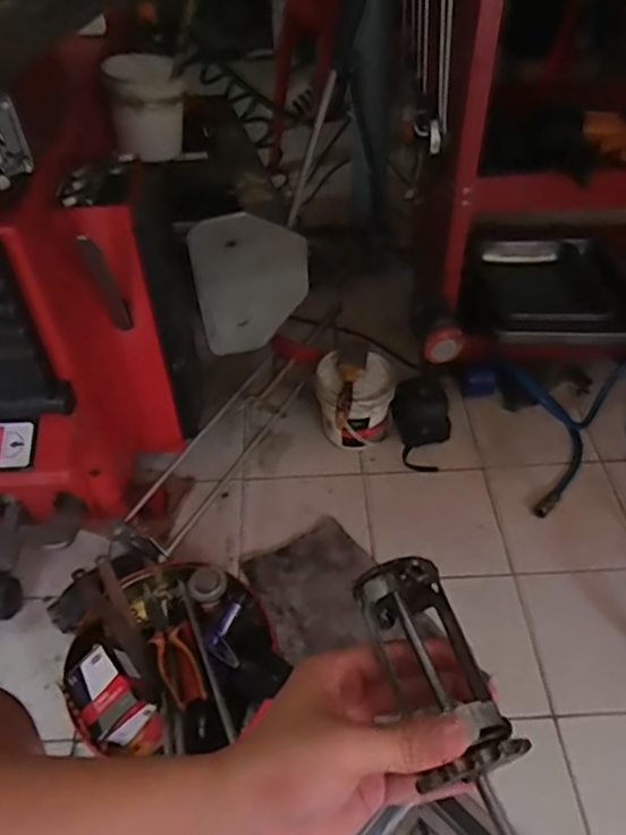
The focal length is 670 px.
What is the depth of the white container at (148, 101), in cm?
100.5
